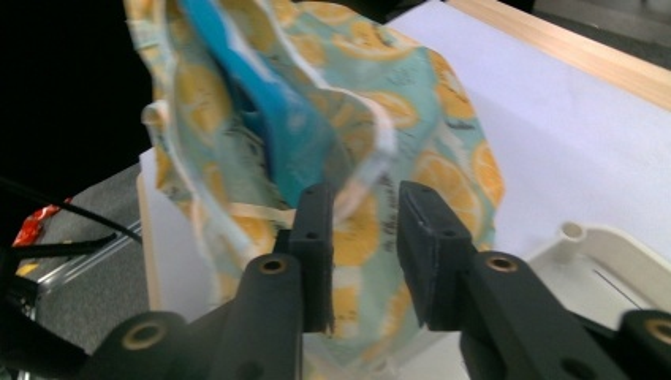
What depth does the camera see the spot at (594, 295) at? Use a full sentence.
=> The estimated depth of the spot at (594, 295) from the camera is 24.1 centimeters.
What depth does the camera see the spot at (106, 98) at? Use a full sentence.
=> The estimated depth of the spot at (106, 98) from the camera is 115.3 centimeters.
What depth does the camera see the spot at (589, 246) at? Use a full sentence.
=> The estimated depth of the spot at (589, 246) from the camera is 24.7 centimeters.
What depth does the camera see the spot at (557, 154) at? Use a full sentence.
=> The estimated depth of the spot at (557, 154) from the camera is 31.6 centimeters.
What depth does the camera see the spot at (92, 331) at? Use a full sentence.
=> The estimated depth of the spot at (92, 331) from the camera is 117.7 centimeters.
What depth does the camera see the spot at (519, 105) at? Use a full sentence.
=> The estimated depth of the spot at (519, 105) from the camera is 36.2 centimeters.
